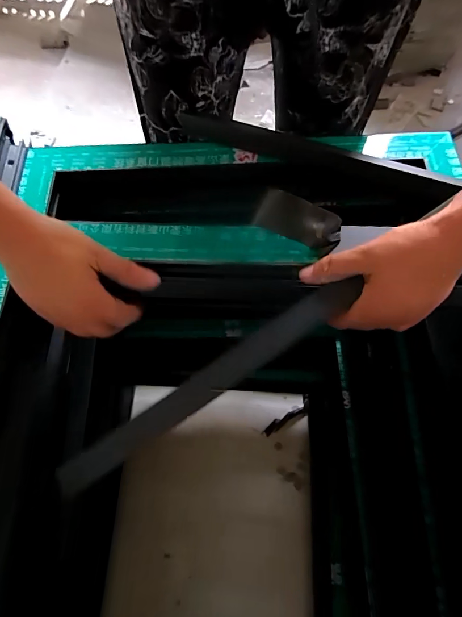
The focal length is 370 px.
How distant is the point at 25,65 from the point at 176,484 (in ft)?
6.24

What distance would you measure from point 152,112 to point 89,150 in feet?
0.36

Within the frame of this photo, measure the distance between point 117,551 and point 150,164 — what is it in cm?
79.6

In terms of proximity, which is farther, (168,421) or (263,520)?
(263,520)

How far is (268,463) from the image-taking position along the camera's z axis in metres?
0.87

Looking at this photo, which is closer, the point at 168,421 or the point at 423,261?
the point at 423,261

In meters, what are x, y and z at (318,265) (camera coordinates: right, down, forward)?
(0.076, -0.038, 0.320)

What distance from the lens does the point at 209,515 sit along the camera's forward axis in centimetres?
84.1

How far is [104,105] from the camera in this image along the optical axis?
143.2 cm

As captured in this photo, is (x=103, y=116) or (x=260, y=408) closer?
(x=260, y=408)

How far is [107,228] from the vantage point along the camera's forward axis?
0.37m

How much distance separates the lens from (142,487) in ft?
2.84

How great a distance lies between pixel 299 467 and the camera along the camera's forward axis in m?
0.87

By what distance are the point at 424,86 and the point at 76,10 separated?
1538 millimetres

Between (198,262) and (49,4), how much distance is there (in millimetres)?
2070

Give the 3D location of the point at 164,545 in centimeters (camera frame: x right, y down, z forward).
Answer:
(-14.6, 52.4, 80.8)

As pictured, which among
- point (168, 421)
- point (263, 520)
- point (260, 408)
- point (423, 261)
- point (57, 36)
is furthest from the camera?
point (57, 36)

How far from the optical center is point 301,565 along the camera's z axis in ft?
2.56

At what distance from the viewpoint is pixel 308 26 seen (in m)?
0.44

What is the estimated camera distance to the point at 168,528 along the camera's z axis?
825 mm

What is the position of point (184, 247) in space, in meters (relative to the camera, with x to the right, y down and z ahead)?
(-0.046, -0.060, 0.361)

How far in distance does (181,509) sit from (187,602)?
6.67 inches

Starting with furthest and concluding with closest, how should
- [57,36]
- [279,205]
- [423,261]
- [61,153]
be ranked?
[57,36] > [61,153] > [279,205] > [423,261]
